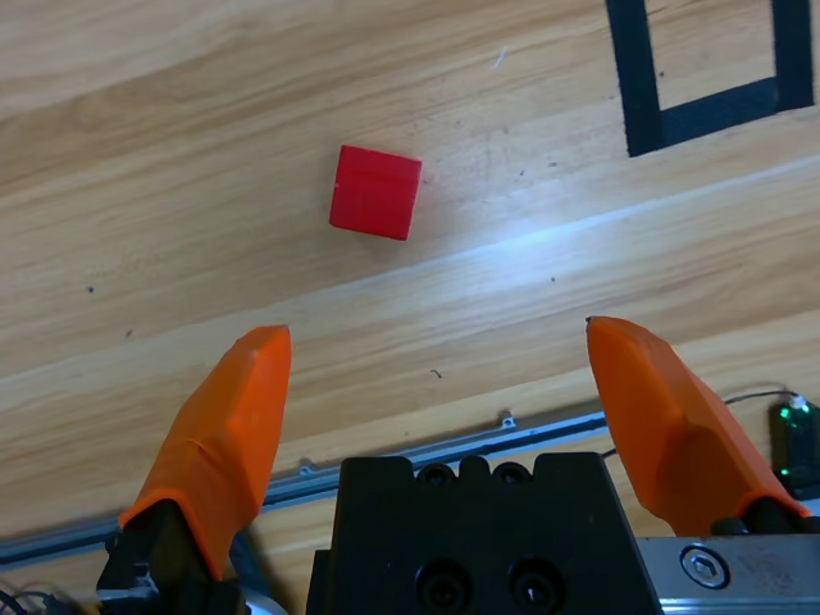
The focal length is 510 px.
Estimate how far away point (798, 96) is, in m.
0.27
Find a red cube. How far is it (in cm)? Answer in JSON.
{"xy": [377, 185], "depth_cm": 24.6}
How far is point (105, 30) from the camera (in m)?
0.26
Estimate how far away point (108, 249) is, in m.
0.30
